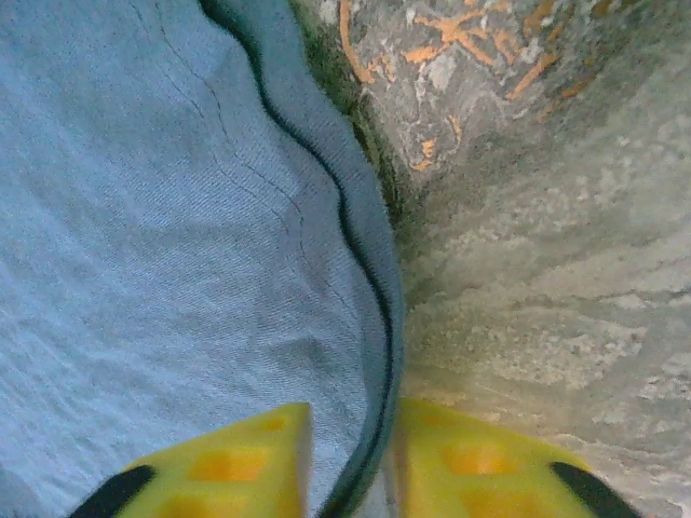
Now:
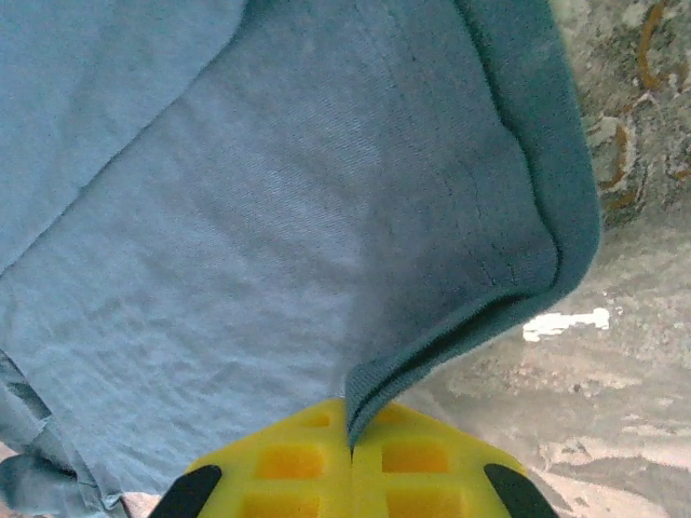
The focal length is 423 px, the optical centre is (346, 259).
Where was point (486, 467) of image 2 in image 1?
on the gripper
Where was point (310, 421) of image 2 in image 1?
on the gripper
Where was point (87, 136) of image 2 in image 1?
out of view
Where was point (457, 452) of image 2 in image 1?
on the gripper
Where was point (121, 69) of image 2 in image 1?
out of view
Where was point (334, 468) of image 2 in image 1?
on the gripper
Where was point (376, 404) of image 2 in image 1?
on the gripper
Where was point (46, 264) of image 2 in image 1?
out of view
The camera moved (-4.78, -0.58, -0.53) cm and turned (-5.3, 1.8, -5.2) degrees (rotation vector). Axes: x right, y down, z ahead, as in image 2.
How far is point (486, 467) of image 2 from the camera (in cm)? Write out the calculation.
Match in image 1: it moves with the camera, so can't triangulate
Estimated depth: about 6.2 cm
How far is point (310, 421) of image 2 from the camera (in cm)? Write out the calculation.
Match in image 1: it moves with the camera, so can't triangulate
Estimated depth: about 8.0 cm
